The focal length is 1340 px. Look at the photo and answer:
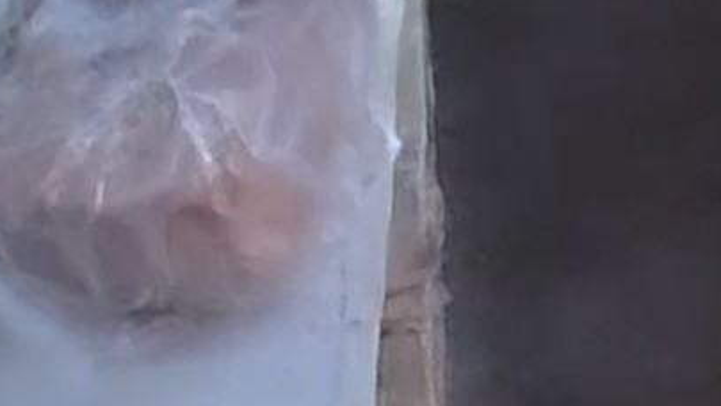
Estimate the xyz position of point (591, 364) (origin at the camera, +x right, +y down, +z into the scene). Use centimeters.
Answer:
(25.6, 17.8, 147.4)

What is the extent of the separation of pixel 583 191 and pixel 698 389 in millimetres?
257

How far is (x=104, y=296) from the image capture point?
1.409 ft

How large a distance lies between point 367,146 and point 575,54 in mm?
1074

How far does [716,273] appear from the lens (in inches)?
59.82

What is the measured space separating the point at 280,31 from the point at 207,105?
0.04 m

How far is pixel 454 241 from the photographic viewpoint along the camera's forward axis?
147.3cm

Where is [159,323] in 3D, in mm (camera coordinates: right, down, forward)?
(-64, 38, 435)

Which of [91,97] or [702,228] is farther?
[702,228]

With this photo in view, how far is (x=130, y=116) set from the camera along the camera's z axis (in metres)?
0.42

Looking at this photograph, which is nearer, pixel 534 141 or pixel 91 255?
pixel 91 255

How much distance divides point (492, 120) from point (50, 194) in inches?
43.25

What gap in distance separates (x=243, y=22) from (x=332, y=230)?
0.259 feet

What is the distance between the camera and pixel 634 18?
1493mm

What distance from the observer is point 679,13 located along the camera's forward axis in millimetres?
1492

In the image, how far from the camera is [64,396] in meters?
0.43

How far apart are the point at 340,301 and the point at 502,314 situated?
106.1cm

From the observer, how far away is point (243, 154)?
15.65 inches

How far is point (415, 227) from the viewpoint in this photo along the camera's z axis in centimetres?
45.7

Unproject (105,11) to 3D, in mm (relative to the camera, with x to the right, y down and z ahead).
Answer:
(-86, -65, 464)
